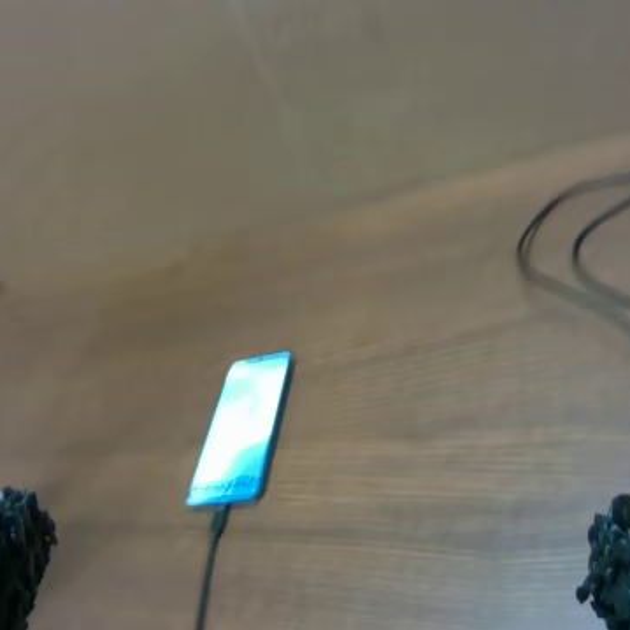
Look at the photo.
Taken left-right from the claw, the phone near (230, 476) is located 0.087 m to the left.
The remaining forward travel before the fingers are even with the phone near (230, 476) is 0.317 m.
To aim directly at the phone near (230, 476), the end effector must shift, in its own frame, down.
